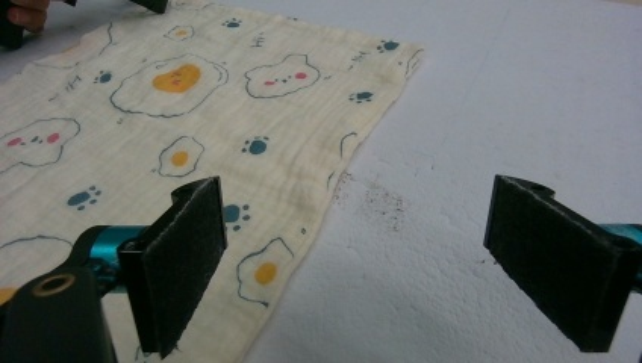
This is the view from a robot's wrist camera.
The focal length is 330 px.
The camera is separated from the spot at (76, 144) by 0.203 meters.
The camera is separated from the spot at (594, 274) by 0.062 meters.
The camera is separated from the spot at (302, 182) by 0.171 meters.
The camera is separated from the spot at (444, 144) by 0.183 meters.
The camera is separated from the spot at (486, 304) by 0.126 meters.
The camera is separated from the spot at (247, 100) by 0.221 meters.
